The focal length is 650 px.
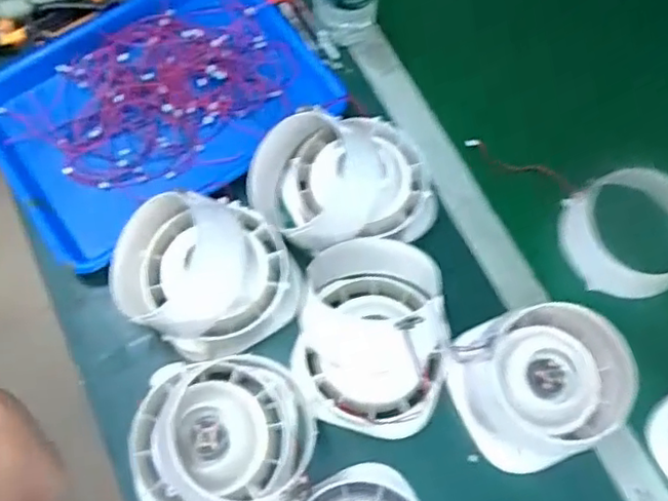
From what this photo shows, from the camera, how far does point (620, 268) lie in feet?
2.071

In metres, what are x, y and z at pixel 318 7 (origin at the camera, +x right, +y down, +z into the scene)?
(-0.017, -0.265, 0.706)

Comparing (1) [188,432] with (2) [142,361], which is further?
(2) [142,361]

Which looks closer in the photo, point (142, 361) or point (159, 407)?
point (159, 407)

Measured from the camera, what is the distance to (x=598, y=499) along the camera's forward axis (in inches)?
22.40

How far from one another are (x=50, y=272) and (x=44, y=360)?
3.287ft

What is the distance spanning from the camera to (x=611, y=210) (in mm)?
635

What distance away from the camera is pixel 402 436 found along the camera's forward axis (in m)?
0.593

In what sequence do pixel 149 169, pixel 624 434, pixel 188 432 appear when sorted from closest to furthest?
pixel 188 432 → pixel 624 434 → pixel 149 169

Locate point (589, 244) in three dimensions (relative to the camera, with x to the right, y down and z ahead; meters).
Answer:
(0.258, -0.006, 0.653)

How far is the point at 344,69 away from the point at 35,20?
338 millimetres

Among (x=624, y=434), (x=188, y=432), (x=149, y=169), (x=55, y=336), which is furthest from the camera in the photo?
(x=55, y=336)

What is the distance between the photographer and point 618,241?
0.631 metres

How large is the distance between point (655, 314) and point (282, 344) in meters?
0.467

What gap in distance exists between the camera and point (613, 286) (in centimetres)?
64.1

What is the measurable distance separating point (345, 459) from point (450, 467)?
96 mm

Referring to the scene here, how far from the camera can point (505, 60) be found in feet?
2.601

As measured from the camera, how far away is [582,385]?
1.806 feet

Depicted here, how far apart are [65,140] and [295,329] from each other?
319 mm

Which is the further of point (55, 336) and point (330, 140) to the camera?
point (55, 336)

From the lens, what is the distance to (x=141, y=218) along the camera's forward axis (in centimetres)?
59.0

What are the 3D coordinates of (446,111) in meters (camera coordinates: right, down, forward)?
(0.147, -0.181, 0.842)

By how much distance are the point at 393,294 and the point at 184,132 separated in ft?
0.938
